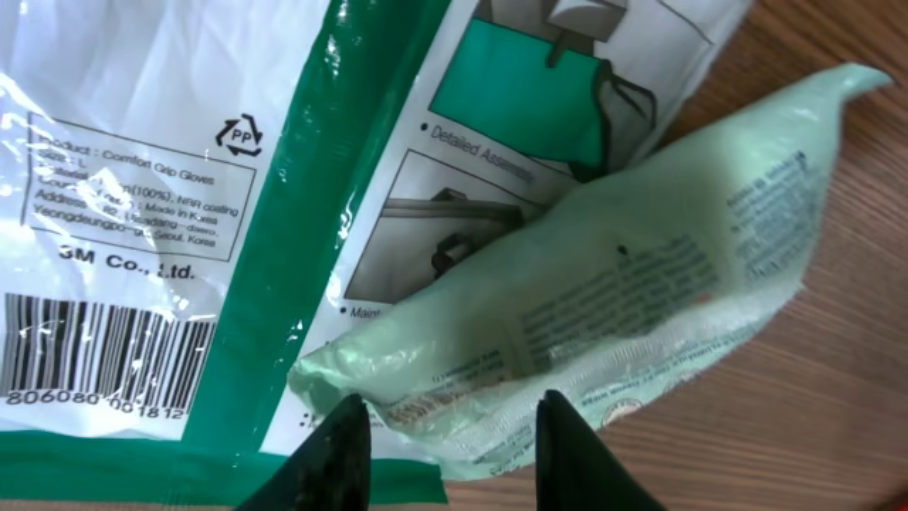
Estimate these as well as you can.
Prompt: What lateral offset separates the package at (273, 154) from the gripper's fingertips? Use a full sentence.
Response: Measured sideways from the fingers, the position of the package at (273, 154) is 3.6 cm left.

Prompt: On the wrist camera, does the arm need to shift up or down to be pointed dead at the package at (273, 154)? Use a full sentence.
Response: In this camera frame, the fingers aim at the package at (273, 154) once they move up.

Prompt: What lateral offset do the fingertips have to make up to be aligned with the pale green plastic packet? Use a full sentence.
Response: In the left-right direction, the pale green plastic packet is displaced from the claw by 3.1 cm right.

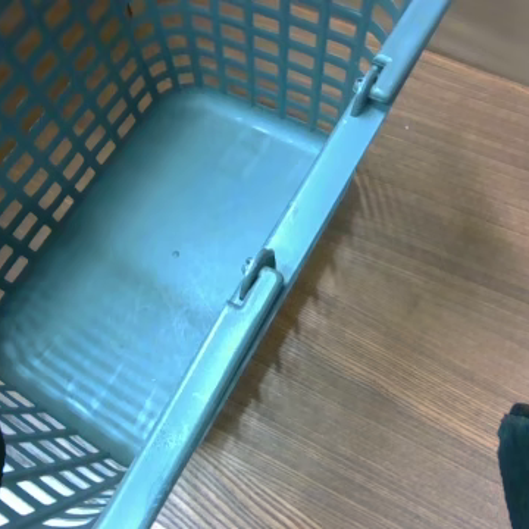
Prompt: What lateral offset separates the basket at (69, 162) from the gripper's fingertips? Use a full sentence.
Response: Measured sideways from the fingers, the position of the basket is 17.3 cm left.

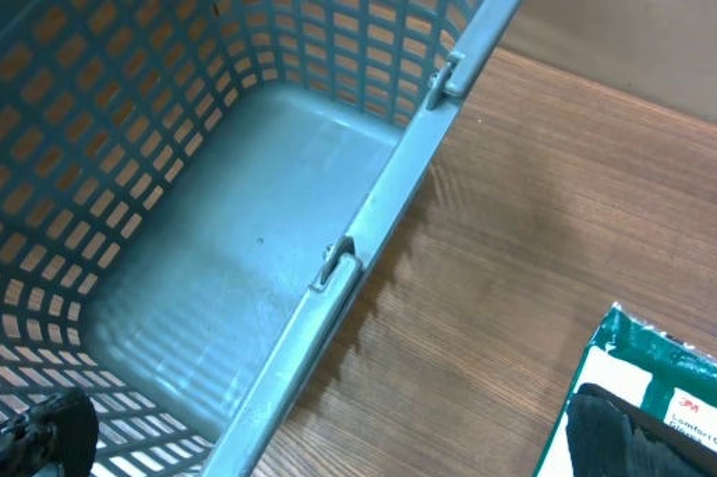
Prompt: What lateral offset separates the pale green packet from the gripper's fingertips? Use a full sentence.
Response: Measured sideways from the fingers, the position of the pale green packet is 30.0 cm right.

